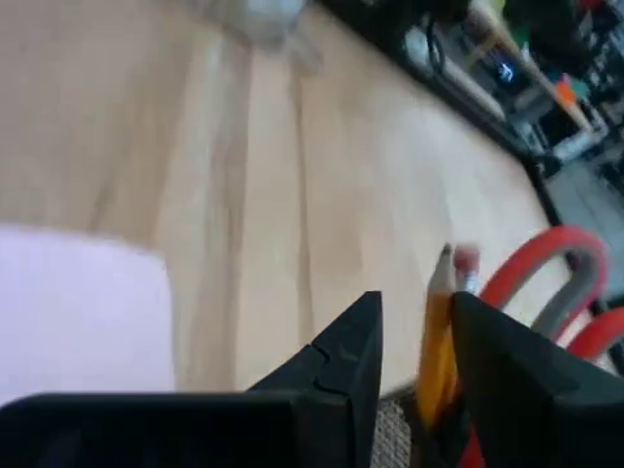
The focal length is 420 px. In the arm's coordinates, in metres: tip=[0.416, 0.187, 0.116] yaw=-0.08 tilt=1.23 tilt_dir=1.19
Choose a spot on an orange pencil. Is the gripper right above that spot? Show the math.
Orange pencil: pixel (438, 343)
Going straight down, the gripper lands at: (218, 431)
Gap right in the image ~ 0.010 m
Gap up in the image ~ -0.006 m (measured parallel to the ground, though from here the point appears above the landing spot)
Image right, in the arm's axes = (cos(yaw), sin(yaw)) = (cos(-0.08), sin(-0.08)) = (0.997, -0.080)
Image up, in the arm's axes = (-sin(yaw), cos(yaw)) = (0.080, 0.997)
Move = gap right * image right + gap up * image up = 0.010 * (0.997, -0.080) + (-0.006) * (0.080, 0.997) = (0.009, -0.007) m
New position = tip + move = (0.416, 0.187) + (0.009, -0.007) = (0.425, 0.180) m
Distance to move = sqrt(0.009**2 + (-0.007)**2) = 0.011 m
Lined up (within 0.02 m)? 0.011 < 0.02, so yes
